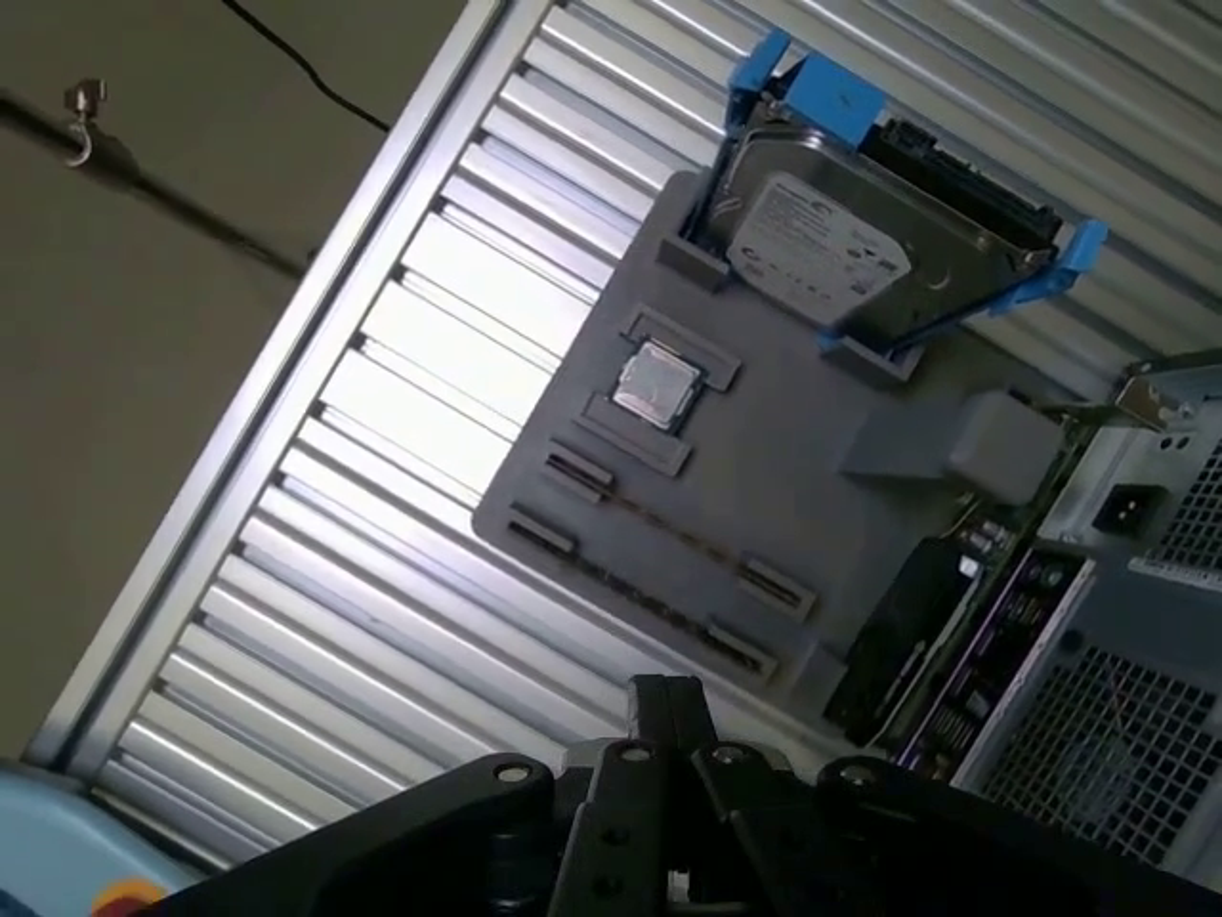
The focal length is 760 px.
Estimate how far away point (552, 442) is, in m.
0.345
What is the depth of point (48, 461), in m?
1.123
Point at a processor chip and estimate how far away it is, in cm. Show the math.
Pixel: (659, 383)
Opposite edges: (625, 366), (688, 404)
Span in the image = sqrt((688 - 625)**2 + (404 - 366)**2) = 74 px
True span ~ 3.4 cm
Depth = focal length * true span / span in the image = 760 * 3.4 / 74 = 34.9 cm
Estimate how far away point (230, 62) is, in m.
1.119
